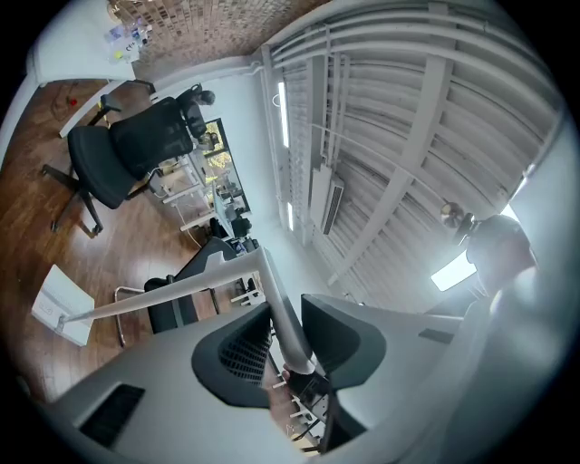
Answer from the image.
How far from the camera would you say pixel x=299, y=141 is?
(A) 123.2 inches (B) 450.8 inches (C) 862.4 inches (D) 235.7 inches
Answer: A
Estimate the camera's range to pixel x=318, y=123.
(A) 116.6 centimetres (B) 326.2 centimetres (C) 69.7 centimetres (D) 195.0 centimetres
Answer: D
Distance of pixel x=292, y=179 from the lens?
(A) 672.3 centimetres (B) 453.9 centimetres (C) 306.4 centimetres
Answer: B
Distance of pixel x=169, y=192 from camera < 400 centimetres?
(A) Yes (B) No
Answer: A
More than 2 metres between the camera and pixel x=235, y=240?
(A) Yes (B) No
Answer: A
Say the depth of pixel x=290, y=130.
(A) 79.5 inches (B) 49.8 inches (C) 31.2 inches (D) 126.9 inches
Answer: D
